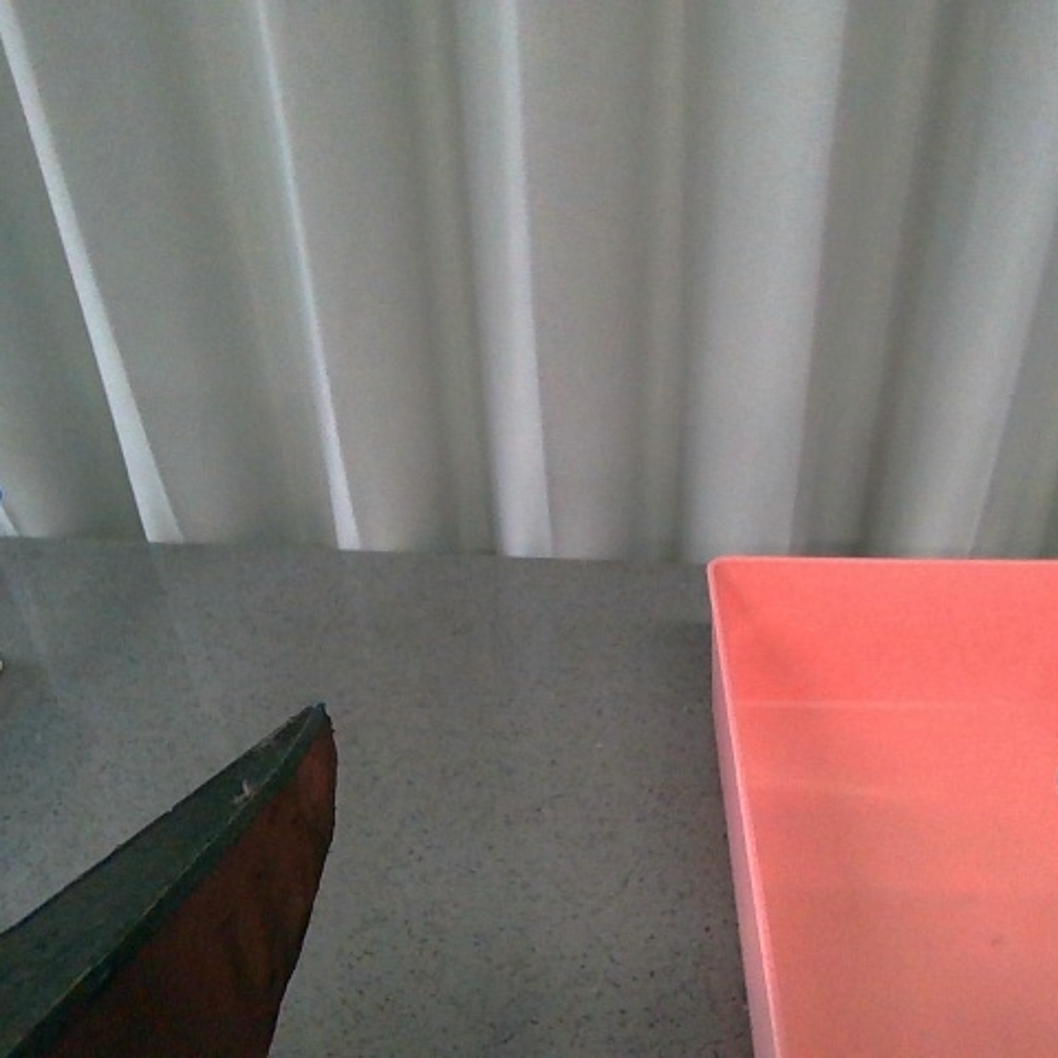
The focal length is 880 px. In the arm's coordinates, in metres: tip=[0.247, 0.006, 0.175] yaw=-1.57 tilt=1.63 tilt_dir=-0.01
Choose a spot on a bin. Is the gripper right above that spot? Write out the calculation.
Bin: pixel (942, 774)
Spot straight below the gripper: below the image
Gap right in the image ≈ 0.173 m
Gap up in the image ≈ 0.303 m
Image right, in the arm's axes = (cos(yaw), sin(yaw)) = (cos(-1.57), sin(-1.57)) = (0.001, -1.000)
Image up, in the arm's axes = (-sin(yaw), cos(yaw)) = (1.000, 0.001)
Move = gap right × image right + gap up × image up = 0.173 × (0.001, -1.000) + 0.303 × (1.000, 0.001) = (0.303, -0.173) m
Goal = tip + move = (0.247, 0.006) + (0.303, -0.173) = (0.550, -0.167) m
Distance to move = √(0.303² + (-0.173)²) = 0.349 m
Lined up (within 0.02 m)? 0.349 ≥ 0.02, so no
